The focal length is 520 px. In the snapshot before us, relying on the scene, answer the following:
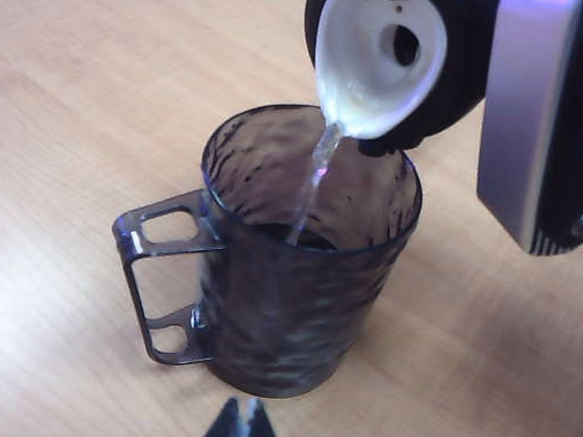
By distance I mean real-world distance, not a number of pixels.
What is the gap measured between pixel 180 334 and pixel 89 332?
0.038 meters

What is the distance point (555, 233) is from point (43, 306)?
203 mm

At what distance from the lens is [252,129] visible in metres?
0.197

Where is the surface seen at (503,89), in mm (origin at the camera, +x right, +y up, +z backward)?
(49, 30, -121)

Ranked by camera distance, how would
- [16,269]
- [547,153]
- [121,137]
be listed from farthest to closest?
1. [121,137]
2. [16,269]
3. [547,153]

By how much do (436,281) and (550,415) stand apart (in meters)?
0.079

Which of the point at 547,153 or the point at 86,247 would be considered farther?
the point at 86,247

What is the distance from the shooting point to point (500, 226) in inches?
12.66

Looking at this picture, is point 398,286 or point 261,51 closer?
point 398,286

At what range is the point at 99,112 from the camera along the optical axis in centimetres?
32.7

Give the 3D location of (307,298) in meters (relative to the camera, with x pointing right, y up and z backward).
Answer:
(0.005, -0.026, -0.169)

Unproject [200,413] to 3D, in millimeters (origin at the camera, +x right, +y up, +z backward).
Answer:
(-36, -77, -210)

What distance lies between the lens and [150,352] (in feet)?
0.665

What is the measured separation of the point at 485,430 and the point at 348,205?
113 millimetres

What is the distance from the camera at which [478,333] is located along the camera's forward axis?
0.262 meters

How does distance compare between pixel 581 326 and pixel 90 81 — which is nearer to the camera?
pixel 581 326

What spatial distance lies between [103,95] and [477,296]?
25.9 cm

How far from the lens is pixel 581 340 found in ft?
0.889

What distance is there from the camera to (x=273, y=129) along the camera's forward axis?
20.2 cm

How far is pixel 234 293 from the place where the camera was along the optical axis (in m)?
0.178

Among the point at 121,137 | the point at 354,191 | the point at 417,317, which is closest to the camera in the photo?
the point at 354,191

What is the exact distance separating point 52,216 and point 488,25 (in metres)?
0.221

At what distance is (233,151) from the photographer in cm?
19.7
